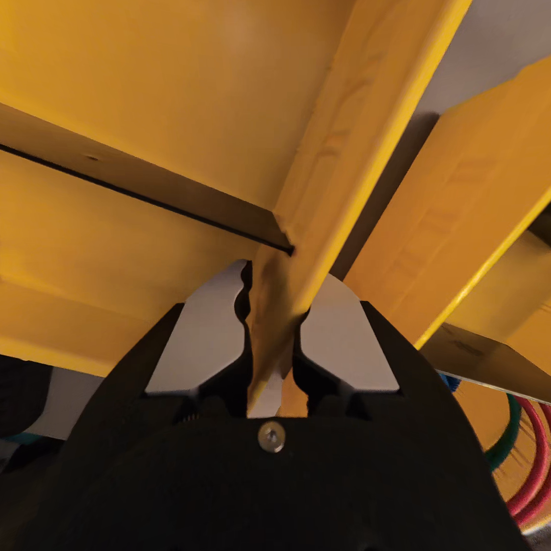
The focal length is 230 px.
Which has the larger distance to the camera, pixel 492,318 or pixel 397,182?
Answer:
pixel 492,318
Which one is closer up, pixel 171,395 or pixel 378,280?
Answer:
pixel 171,395
What's the distance to pixel 350,99 from the camera position in mm?
Answer:
93 mm
Of pixel 321,223 and pixel 457,131, which has the smaller depth?
Answer:
pixel 321,223
Can you estimate how far pixel 171,395 is from pixel 397,182 in mm?
Answer:
185 mm
What is the Euclidean distance between pixel 378,280 and pixel 492,318 in mm?
Answer:
167 mm
